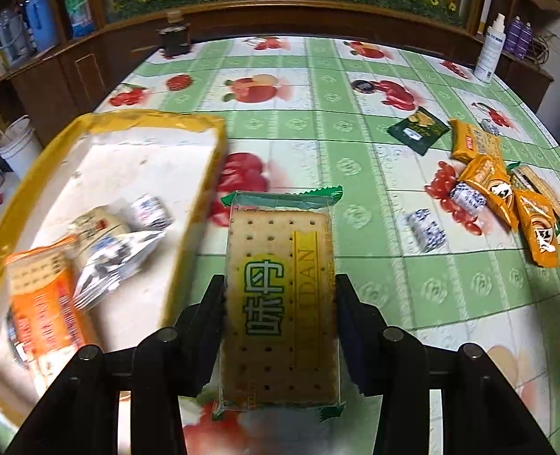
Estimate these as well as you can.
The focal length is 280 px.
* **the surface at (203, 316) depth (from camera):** 9cm
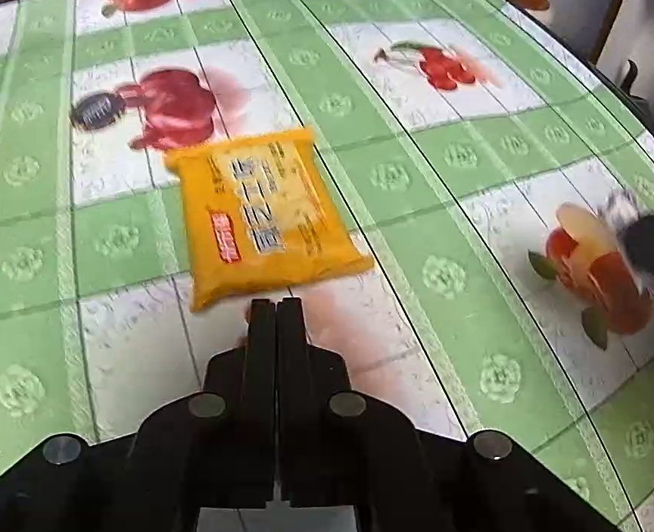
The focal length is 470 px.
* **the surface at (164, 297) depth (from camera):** 20cm
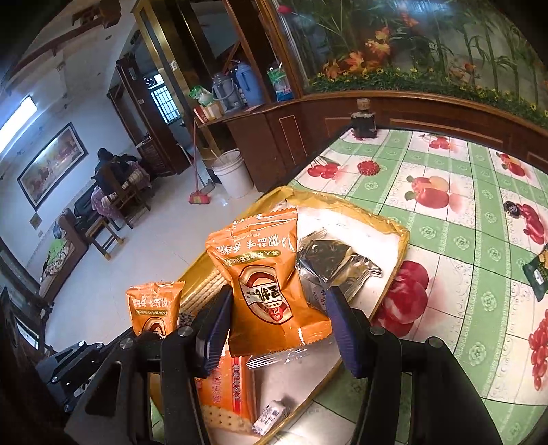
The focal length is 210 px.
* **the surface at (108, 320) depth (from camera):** 134cm
